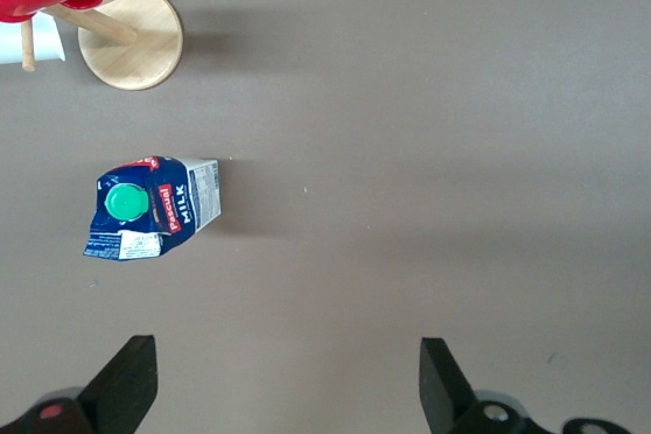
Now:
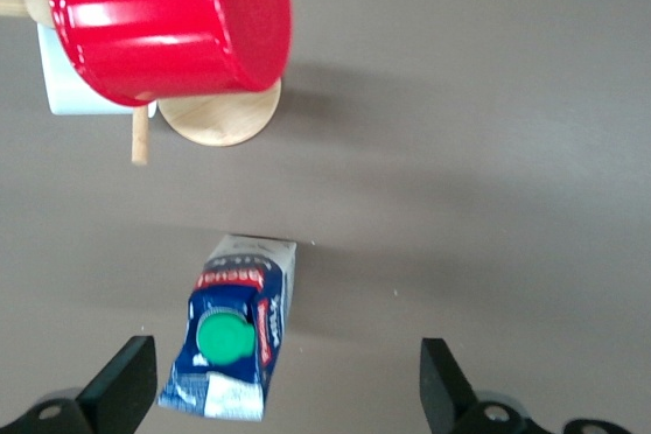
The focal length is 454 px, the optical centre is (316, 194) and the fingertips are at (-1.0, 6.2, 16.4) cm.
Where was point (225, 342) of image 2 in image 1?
[128, 205]
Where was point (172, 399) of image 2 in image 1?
[95, 249]
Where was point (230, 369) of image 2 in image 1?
[134, 225]
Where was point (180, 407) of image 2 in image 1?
[100, 254]
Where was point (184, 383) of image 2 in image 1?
[102, 237]
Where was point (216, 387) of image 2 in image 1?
[126, 239]
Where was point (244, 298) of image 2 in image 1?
[140, 174]
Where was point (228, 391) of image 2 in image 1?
[134, 240]
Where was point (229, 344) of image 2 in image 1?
[131, 206]
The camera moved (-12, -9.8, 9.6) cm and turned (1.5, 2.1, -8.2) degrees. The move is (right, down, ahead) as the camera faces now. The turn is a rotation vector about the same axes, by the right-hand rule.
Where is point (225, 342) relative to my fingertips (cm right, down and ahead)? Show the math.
Same point in image 1: (128, 205)
Lens distortion: small
With the camera's turn undone = (128, 205) rotated by (-1.5, -2.1, 8.2) degrees = (108, 189)
Disparity in y = 189 - 342 = -153 px
Pixels from centre = 189 - 194 = -5 px
Depth = (focal length * move down - pixels from centre * move ahead) / disparity = (454 * (-9.8) - (-5) * 9.6) / (-153) = (-4449.2 - (-48)) / (-153) = -4401.2 / (-153) = 28.8 cm
Right of the camera = (x - centre x) * depth / focal length = (225 - 316) * 28.8 / 454 = -5.8 cm
Down from the camera = (y - centre y) * depth / focal length = (342 - 194) * 28.8 / 454 = 9.4 cm
Offset = (right, down, depth) - fingertips = (-5.8, 9.4, 28.8) - (-1.0, 6.2, 16.4) = (-4.8, 3.2, 12.4) cm
Between the fingers? no
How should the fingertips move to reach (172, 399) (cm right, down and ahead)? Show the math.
Same point in image 1: (95, 249)
Lens distortion: small
With the camera's turn undone = (95, 249) rotated by (-1.5, -2.1, 8.2) degrees = (67, 228)
Disparity in y = 228 - 399 = -171 px
Pixels from centre = 228 - 194 = 34 px
Depth = (focal length * move down - pixels from centre * move ahead) / disparity = (454 * (-9.8) - 34 * 9.6) / (-171) = (-4449.2 - 326.4) / (-171) = -4775.6 / (-171) = 27.9 cm
Right of the camera ≈ -9.0 cm
Down from the camera ≈ 12.8 cm
Offset = (right, down, depth) - fingertips = (-9.0, 12.8, 27.9) - (-1.0, 6.2, 16.4) = (-8.0, 6.6, 11.5) cm
Between the fingers? no
